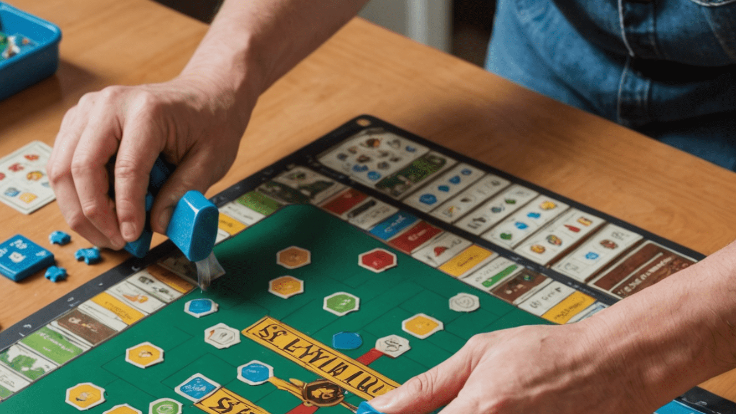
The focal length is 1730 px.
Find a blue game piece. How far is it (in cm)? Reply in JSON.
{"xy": [194, 226], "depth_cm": 100.8}
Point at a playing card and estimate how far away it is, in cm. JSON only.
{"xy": [17, 178], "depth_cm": 112.0}
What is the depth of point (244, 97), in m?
1.112
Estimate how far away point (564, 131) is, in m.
1.160
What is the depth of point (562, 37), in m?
1.208
